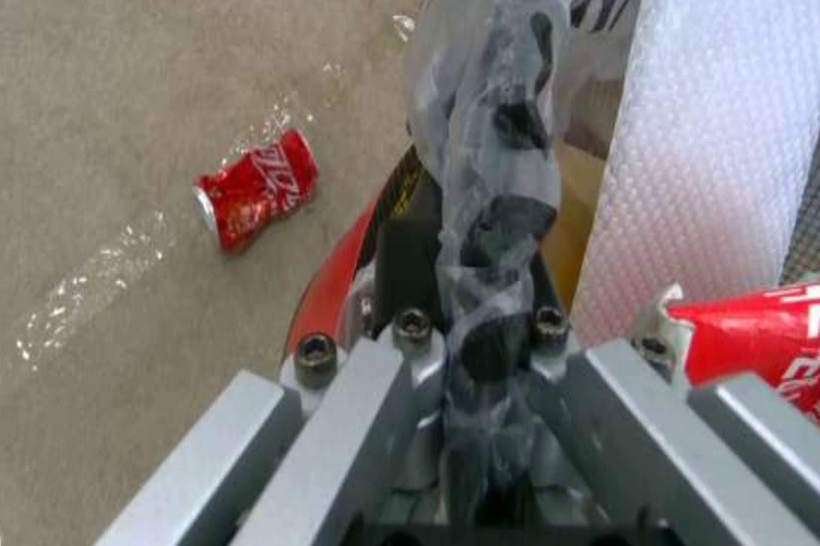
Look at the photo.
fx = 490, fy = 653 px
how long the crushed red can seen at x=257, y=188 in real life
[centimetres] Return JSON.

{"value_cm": 11.9}

